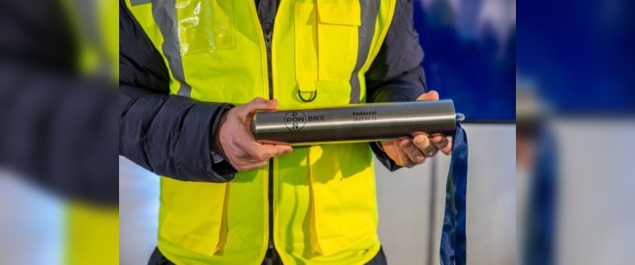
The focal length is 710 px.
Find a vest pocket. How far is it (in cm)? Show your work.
Position in the image: (341, 196)
Edge pixels: (340, 251), (343, 144)
Size in pixels = sqrt((343 - 340)^2 + (251 - 144)^2) = 107 px
Real size: about 18.2 cm
Depth = focal length * real size / size in pixels = 710 * 18.2 / 107 = 120.8 cm
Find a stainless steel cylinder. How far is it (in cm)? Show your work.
Position in the image: (355, 123)
Edge pixels: (252, 130), (456, 115)
Size in pixels = sqrt((456 - 252)^2 + (130 - 115)^2) = 205 px
Real size: about 29.3 cm
Depth = focal length * real size / size in pixels = 710 * 29.3 / 205 = 101.5 cm
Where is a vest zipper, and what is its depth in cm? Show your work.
Position in the image: (271, 161)
Edge pixels: (269, 29), (272, 251)
Size in pixels = sqrt((272 - 269)^2 + (251 - 29)^2) = 222 px
Real size: about 35.5 cm
Depth = focal length * real size / size in pixels = 710 * 35.5 / 222 = 113.5 cm
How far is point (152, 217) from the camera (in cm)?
127.7
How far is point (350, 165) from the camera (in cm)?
120.7
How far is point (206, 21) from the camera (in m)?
1.15
